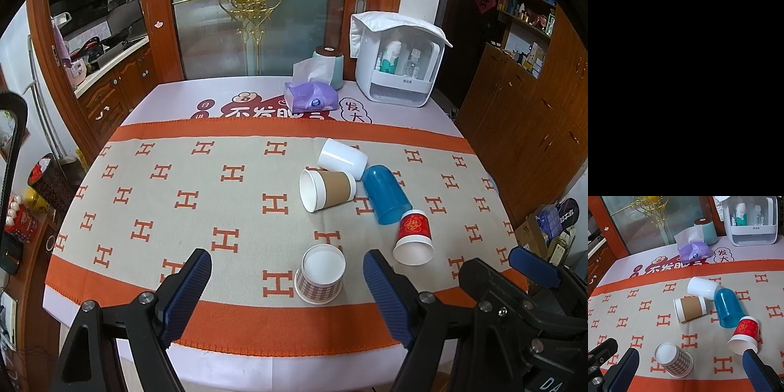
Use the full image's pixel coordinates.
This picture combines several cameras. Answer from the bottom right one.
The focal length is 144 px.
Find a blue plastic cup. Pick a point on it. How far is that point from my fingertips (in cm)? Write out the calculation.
Where the fingertips would meet: pixel (691, 351), depth ≈ 12.9 cm
Blue plastic cup: pixel (728, 308), depth ≈ 37.6 cm
Forward = object depth - fingertip depth = 37.6 - 12.9 = 24.7 cm
Right of the fingertips ≈ 10.2 cm
Down from the fingertips ≈ -4.6 cm
Distance = sqrt(forward^2 + right^2 + down^2) = sqrt(24.7^2 + 10.2^2 + (-4.6)^2) = 27.1 cm
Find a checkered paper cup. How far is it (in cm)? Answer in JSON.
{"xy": [674, 360], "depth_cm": 29.1}
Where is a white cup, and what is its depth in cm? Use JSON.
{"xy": [703, 288], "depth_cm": 45.4}
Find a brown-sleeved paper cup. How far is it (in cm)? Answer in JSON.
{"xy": [690, 308], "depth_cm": 40.6}
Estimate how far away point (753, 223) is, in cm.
59.1
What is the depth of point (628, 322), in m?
0.503
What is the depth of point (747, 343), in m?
0.310
